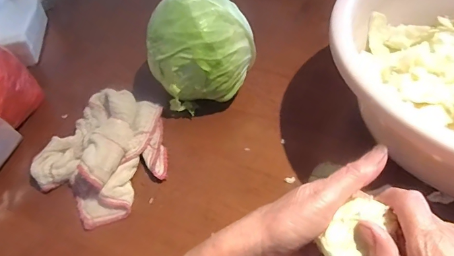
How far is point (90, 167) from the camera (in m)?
0.42
